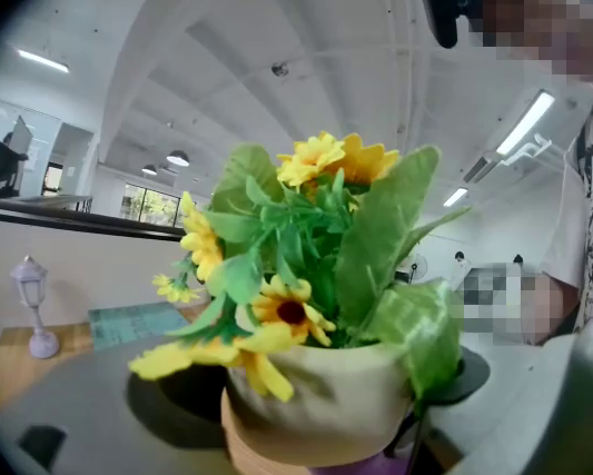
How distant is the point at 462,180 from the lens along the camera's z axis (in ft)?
9.224

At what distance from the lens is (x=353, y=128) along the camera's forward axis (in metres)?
3.067

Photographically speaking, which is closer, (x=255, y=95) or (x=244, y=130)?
(x=255, y=95)

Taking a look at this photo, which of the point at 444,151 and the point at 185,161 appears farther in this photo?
the point at 185,161

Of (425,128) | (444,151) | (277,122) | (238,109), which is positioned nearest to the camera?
(425,128)

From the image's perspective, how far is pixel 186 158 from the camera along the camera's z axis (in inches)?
122.57

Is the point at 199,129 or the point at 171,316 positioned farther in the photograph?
the point at 199,129

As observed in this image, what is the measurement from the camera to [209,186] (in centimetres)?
600.5

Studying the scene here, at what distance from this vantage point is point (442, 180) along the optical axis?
3253 millimetres

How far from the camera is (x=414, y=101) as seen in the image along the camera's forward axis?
1.672 m

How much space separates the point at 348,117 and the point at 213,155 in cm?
405.7

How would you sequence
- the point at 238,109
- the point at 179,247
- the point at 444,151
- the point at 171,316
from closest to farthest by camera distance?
1. the point at 171,316
2. the point at 179,247
3. the point at 444,151
4. the point at 238,109

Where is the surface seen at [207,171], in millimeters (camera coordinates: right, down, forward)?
(-3276, -2392, 5677)

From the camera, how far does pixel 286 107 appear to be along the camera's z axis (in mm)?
2939

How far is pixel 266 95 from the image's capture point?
2675 mm

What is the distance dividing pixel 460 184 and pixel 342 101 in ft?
11.247

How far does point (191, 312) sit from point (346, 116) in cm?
369.4

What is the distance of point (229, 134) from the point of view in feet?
12.659

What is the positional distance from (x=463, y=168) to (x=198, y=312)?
4.792 m

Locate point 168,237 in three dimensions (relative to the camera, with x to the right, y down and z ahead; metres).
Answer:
(-0.393, -0.003, 0.459)

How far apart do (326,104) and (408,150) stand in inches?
74.50

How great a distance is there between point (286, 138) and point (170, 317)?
4.467m

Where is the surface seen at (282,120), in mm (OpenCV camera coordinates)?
(-374, -2594, 3340)
